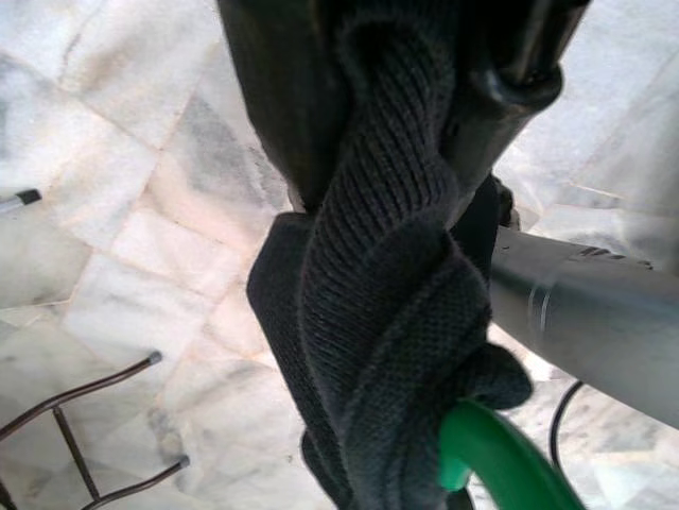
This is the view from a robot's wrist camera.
Operator: What's the camera depth reading for the point at column 166, row 113 in centimetres? Return JSON.
Robot: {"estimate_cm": 72.9}
Operator: Need depth of the point at column 212, row 427 from the camera. Report lengths in centimetres. Return JSON.
Robot: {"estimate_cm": 112.6}
Operator: Which lies at the greater depth: the point at column 522, row 67 or the point at column 143, row 174? Return JSON.
Robot: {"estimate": "point at column 143, row 174"}
Operator: I want to know how far the point at column 233, row 487 is from the camera. Report lengths in centimetres. Return JSON.
Robot: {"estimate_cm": 126.0}
